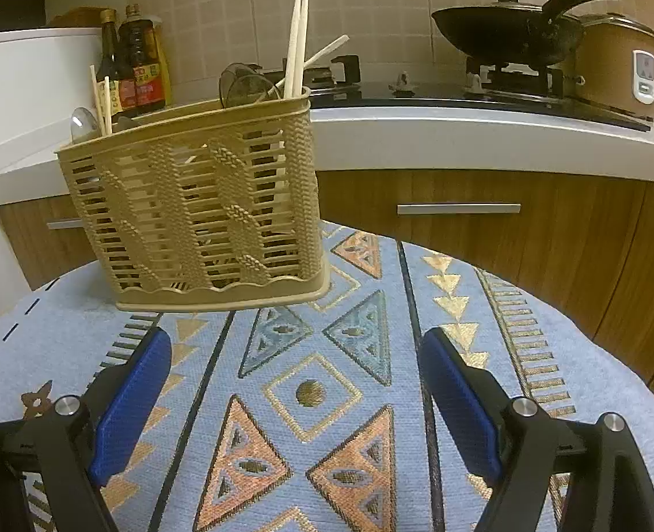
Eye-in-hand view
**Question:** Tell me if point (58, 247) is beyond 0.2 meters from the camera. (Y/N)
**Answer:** Y

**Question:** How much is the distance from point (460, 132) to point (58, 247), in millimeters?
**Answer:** roughly 564 millimeters

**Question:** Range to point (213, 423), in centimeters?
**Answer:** That's 18.0 centimeters.

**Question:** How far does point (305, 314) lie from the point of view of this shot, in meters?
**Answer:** 0.254 meters from the camera.

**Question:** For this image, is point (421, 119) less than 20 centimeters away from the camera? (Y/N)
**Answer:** N

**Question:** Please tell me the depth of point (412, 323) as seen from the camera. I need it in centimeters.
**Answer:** Roughly 23.7 centimeters.

